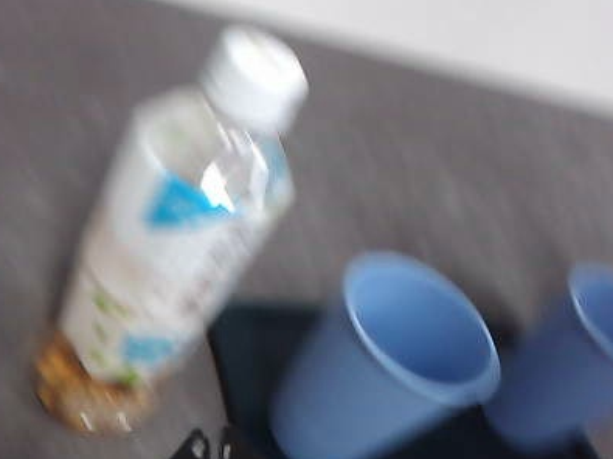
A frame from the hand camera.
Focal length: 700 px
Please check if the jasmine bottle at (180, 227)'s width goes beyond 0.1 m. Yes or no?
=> No
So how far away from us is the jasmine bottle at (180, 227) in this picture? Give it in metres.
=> The jasmine bottle at (180, 227) is at a depth of 0.250 m.
